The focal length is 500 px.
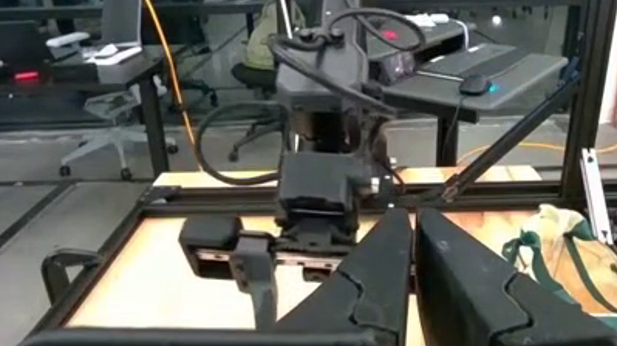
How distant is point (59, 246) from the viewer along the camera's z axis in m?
2.419

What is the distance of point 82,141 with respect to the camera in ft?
11.654

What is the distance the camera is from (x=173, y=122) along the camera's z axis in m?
3.491

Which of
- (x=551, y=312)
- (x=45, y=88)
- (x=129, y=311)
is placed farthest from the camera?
(x=45, y=88)

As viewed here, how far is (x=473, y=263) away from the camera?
2.98 inches

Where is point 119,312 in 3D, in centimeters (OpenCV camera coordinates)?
(-23.5, 17.4, 66.6)

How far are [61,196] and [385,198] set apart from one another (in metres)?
2.522

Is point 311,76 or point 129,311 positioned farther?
point 129,311

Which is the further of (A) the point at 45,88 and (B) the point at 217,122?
(B) the point at 217,122

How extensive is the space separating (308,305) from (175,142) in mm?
3321

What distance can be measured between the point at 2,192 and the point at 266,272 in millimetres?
3060

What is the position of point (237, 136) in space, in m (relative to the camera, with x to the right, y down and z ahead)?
(-0.482, -0.256, 3.527)

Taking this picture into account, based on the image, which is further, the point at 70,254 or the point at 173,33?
the point at 173,33

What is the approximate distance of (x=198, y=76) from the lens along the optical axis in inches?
144.37

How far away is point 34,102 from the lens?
367.3 centimetres

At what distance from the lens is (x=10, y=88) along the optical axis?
78.54 inches

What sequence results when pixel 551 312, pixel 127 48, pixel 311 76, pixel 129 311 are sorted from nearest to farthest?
pixel 551 312
pixel 311 76
pixel 129 311
pixel 127 48

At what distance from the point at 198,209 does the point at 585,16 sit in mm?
680

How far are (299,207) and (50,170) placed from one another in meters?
3.157

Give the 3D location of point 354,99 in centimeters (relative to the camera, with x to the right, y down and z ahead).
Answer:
(3.6, -5.7, 38.0)

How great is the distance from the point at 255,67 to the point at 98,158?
3.829 feet

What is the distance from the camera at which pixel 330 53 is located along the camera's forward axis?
0.417 m

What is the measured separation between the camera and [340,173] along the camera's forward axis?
15.14 inches
